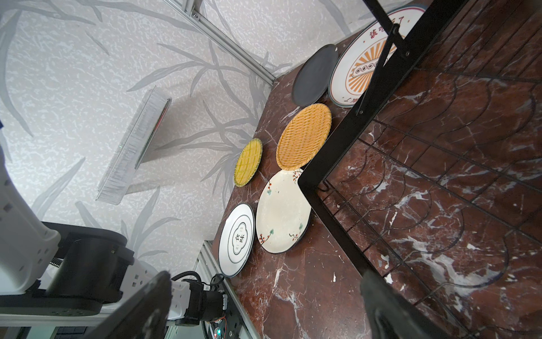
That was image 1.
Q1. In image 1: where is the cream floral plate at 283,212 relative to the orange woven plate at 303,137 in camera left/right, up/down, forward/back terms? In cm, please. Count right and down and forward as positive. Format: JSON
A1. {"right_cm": -5.7, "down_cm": 17.7, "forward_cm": -3.5}

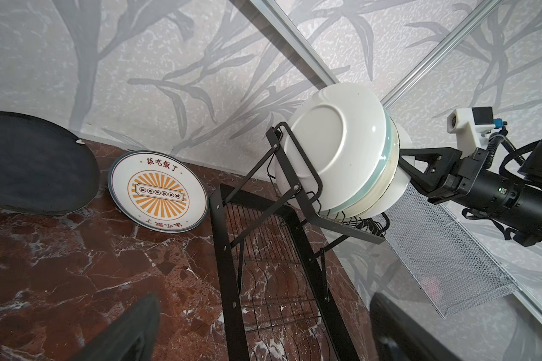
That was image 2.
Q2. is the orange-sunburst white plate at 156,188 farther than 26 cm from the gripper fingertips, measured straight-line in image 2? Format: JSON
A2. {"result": true}

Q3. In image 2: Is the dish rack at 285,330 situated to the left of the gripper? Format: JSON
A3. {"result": false}

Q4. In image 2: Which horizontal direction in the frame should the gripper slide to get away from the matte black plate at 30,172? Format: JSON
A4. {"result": "right"}

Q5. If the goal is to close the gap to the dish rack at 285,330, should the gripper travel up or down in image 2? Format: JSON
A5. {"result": "down"}

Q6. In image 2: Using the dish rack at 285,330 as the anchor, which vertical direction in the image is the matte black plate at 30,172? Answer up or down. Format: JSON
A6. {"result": "up"}

